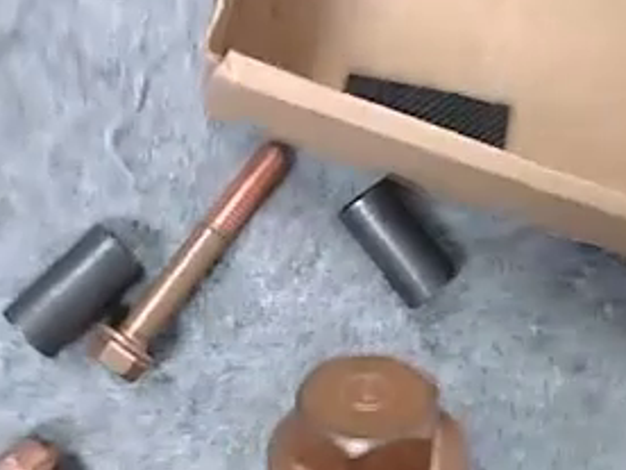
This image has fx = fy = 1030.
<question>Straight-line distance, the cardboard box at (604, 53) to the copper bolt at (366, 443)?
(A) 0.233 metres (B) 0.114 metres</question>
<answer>(A)</answer>
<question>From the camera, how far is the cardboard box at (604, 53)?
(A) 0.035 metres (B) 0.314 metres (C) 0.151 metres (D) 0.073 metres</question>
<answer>(B)</answer>
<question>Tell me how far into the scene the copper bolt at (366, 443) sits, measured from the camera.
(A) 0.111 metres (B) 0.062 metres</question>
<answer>(A)</answer>
